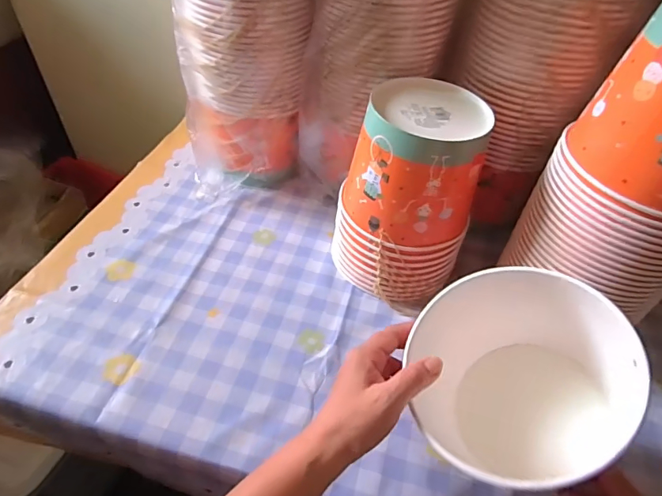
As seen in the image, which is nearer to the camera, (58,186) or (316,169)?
(316,169)

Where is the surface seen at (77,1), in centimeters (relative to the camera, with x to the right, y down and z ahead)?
(-56.5, -55.0, 100.0)

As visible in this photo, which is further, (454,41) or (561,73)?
(454,41)

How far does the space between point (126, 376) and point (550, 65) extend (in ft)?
1.832

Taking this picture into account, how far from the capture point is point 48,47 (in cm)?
98.2

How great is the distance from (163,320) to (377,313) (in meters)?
0.259

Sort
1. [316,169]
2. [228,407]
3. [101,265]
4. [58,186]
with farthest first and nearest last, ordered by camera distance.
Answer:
[58,186], [316,169], [101,265], [228,407]

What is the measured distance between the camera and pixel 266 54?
0.564 meters

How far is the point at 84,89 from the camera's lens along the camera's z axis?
1.078m

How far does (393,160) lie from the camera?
458 millimetres

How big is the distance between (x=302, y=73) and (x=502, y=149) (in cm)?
27.5

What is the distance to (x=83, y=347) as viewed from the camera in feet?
1.627

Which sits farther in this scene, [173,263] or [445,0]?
[173,263]

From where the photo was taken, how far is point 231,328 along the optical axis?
0.530 m

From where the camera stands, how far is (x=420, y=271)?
1.780 ft

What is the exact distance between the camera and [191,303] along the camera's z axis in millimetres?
551

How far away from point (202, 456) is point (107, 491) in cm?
82.7

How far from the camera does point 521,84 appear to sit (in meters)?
0.504

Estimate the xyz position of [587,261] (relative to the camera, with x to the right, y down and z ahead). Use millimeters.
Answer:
(250, 13, 438)

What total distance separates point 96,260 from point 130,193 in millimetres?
140

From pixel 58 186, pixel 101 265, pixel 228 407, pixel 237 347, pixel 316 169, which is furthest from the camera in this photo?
pixel 58 186

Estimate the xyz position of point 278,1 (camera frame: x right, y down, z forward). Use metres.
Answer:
(-0.062, -0.288, 0.521)

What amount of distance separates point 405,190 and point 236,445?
306 mm
